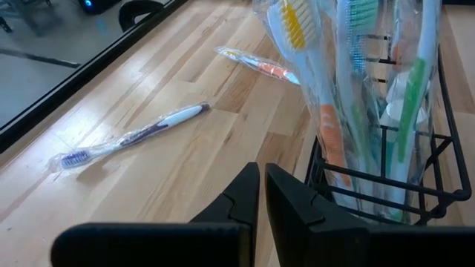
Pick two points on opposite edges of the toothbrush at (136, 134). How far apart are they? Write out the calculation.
Real size ≈ 18.6 cm
Endpoints: (61, 165), (209, 106)
Size in the image = √((209 - 61)² + (165 - 106)²) = 159 px
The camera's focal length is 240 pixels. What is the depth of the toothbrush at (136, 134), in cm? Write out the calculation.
Distance from the camera = focal length · real size / size in the image = 240 · 18.6 / 159 = 28.1 cm
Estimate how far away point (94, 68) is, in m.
0.41
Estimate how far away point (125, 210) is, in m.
0.24
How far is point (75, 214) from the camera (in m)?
0.24
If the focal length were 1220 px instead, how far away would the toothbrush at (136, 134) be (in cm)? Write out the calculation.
Distance from the camera = focal length · real size / size in the image = 1220 · 18.6 / 159 = 142.7 cm
